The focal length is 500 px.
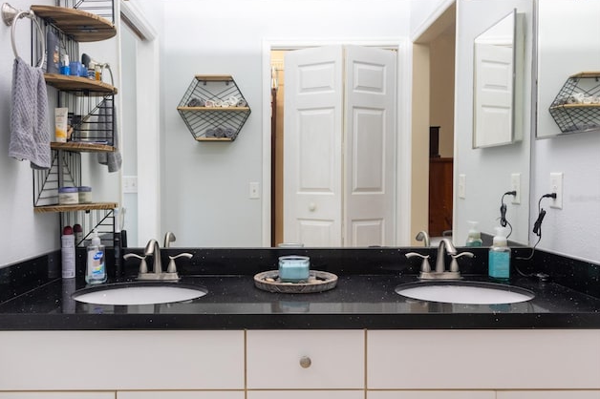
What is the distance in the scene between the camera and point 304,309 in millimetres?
1322

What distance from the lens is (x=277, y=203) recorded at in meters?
1.88

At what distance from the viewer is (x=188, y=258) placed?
72.8 inches

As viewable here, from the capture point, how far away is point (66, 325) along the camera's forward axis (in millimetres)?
1284

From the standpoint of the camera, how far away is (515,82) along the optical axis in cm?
188

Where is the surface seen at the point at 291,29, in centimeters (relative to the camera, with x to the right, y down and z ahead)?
(-3, -63, 185)

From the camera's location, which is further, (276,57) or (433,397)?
(276,57)

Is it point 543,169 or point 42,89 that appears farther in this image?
point 543,169

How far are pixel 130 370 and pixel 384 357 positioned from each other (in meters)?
0.66

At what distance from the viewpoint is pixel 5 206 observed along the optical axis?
1.45m

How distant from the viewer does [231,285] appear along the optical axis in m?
1.65

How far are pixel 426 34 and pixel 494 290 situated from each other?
95 centimetres

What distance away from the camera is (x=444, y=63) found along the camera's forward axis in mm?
1861

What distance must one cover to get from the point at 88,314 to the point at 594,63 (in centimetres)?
166

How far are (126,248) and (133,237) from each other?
5cm

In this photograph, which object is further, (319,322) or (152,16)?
(152,16)

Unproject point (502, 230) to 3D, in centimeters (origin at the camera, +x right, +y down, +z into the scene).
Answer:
(76, 12, 187)

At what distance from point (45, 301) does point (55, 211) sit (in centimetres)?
34

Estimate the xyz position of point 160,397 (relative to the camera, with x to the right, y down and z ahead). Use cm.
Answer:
(-36, 51, 130)

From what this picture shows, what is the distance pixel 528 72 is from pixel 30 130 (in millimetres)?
1701

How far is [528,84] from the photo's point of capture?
73.0 inches
